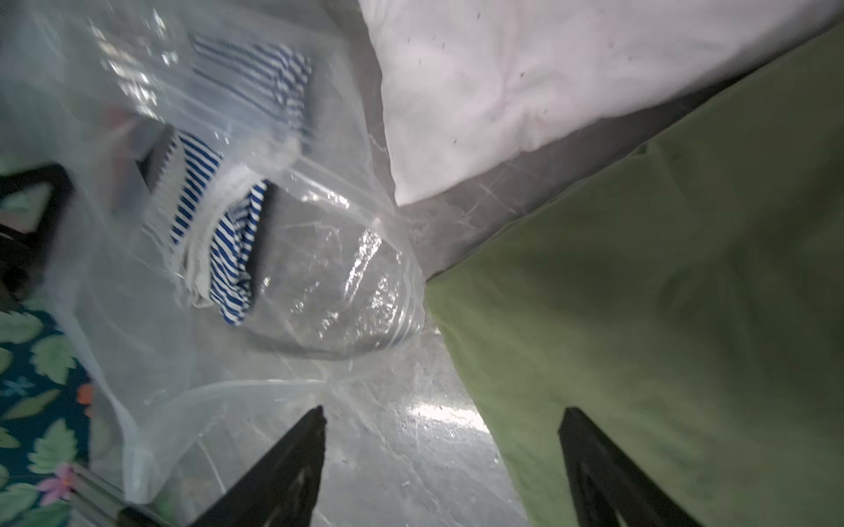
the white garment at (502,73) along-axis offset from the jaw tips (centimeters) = 12.9
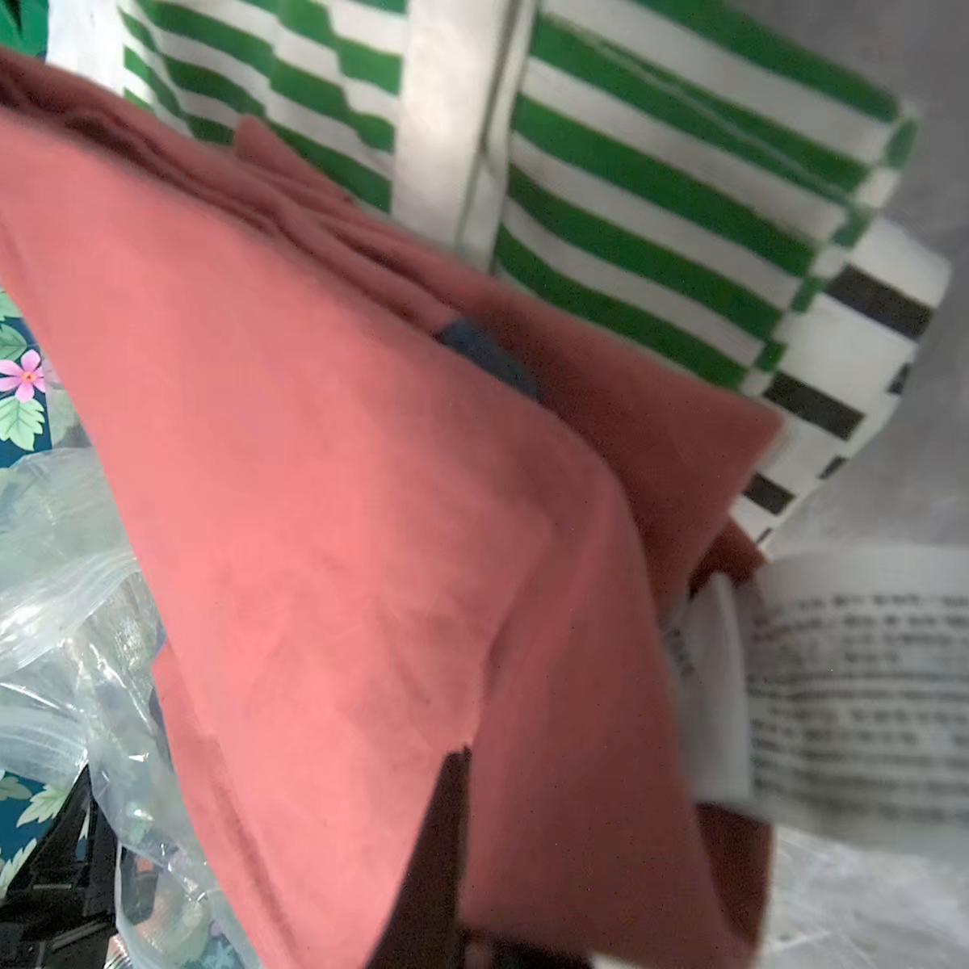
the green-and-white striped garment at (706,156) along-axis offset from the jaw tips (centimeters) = 1.9
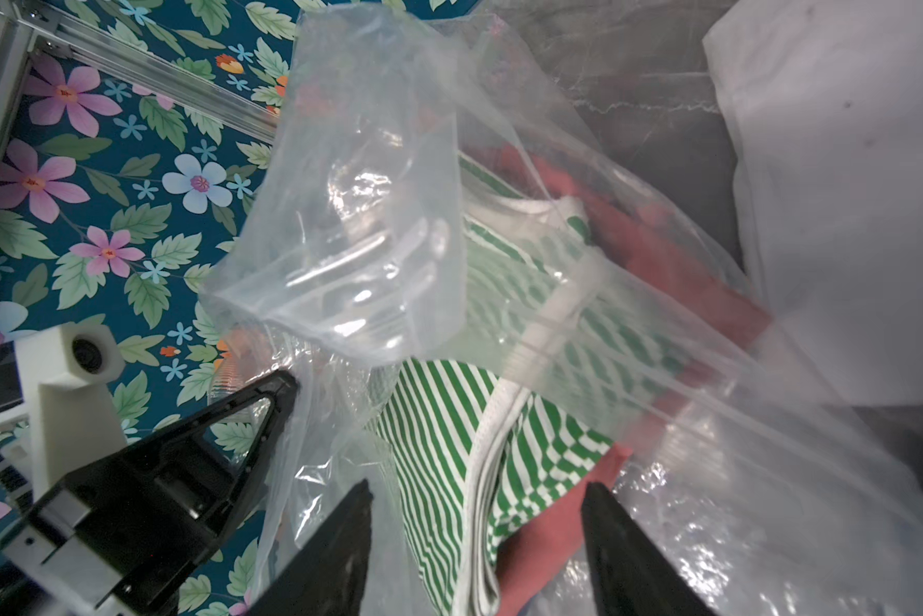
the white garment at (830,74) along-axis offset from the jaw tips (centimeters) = 9.1
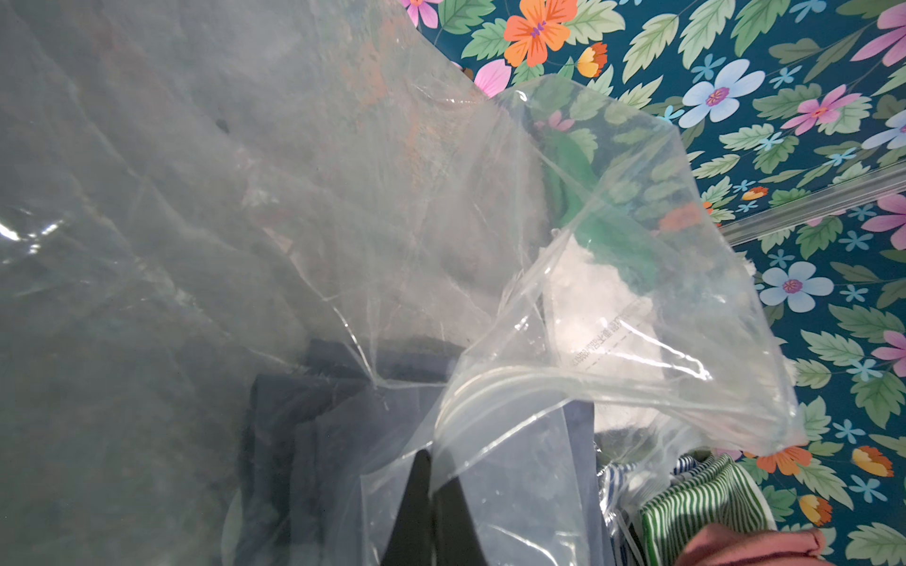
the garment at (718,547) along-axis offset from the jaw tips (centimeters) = 6.3
